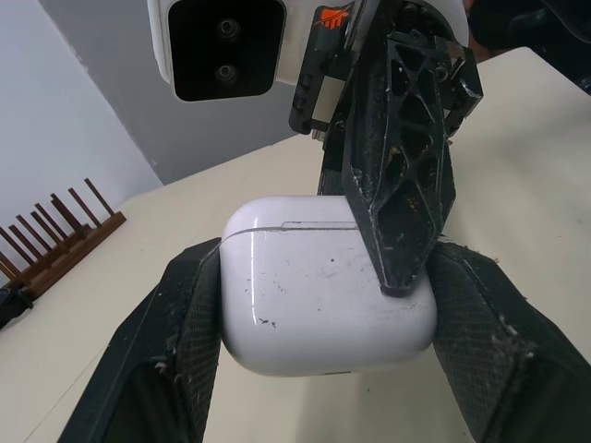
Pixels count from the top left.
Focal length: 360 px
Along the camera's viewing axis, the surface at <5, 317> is 47.2 cm out.
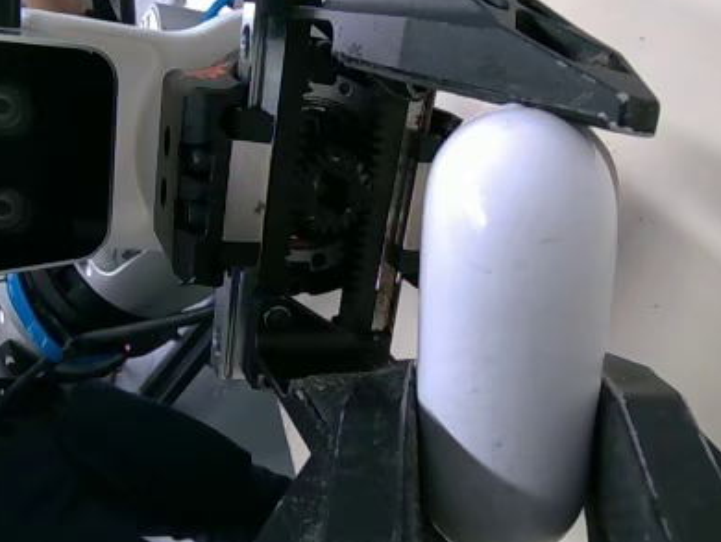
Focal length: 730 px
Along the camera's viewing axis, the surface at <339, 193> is 14.7 cm out.
